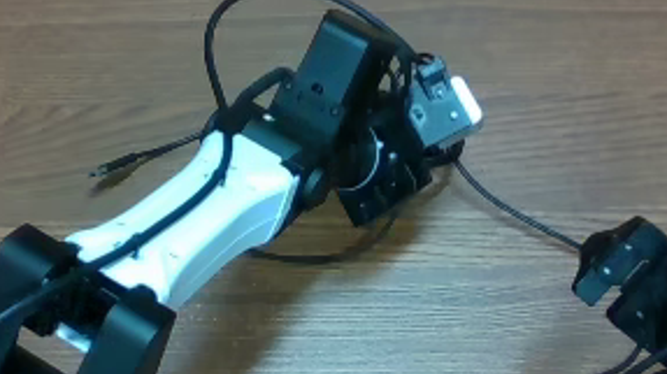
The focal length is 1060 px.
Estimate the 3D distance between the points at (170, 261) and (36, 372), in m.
0.087
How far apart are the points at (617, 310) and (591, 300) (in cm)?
2.8
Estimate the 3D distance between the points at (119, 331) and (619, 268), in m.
0.374
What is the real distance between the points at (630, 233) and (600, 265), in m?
0.029
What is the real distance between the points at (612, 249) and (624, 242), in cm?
0.9
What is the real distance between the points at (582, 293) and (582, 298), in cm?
0.3
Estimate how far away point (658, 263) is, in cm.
68.7
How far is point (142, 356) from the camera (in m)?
0.488
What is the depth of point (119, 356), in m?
0.492
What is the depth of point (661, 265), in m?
0.687
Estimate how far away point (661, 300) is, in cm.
69.3
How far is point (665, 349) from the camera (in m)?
0.680
